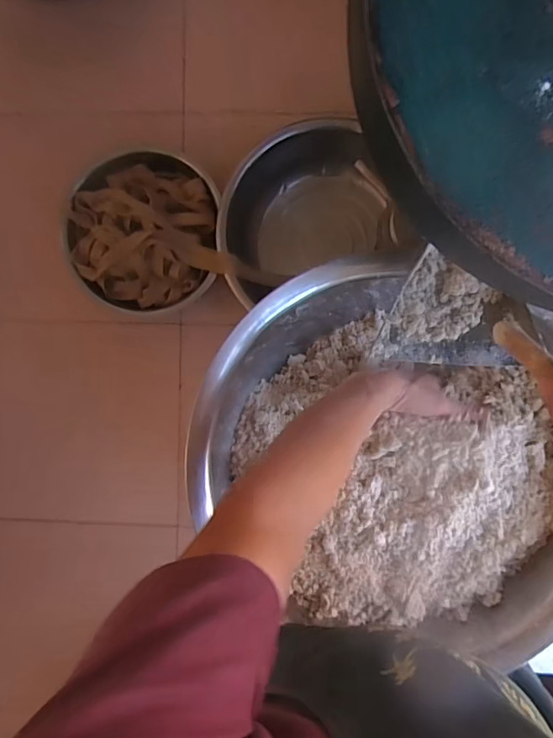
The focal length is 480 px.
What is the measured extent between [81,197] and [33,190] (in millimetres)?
411

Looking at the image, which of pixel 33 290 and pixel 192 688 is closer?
pixel 192 688

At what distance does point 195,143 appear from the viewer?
1353mm

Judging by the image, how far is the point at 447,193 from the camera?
0.207m

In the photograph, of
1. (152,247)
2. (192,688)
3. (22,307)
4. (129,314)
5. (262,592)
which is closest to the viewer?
(192,688)

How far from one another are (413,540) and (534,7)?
0.497m

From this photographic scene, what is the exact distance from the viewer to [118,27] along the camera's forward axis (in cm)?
151.0

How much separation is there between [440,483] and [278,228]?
89.1 centimetres

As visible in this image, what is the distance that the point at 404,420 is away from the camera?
0.566 m

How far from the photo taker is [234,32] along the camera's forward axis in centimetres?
125.0

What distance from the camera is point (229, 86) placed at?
1.312 meters

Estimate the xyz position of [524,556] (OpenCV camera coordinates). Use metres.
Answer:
(0.287, 0.216, 0.552)

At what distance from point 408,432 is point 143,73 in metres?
1.596

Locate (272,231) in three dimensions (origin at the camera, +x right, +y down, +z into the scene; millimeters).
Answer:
(-10, -366, 1271)

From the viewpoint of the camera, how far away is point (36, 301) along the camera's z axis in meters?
1.651

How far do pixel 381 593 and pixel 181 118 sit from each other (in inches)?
50.92

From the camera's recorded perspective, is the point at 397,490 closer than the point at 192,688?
No

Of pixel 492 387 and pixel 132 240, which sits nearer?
pixel 492 387

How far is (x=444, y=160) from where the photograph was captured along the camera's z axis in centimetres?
20.5

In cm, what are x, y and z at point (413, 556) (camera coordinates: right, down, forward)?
(15.7, 21.5, 54.9)

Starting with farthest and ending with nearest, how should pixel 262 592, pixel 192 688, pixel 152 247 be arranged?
pixel 152 247 → pixel 262 592 → pixel 192 688

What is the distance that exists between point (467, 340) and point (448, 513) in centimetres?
19.9

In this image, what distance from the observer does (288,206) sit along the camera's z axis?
1242 mm
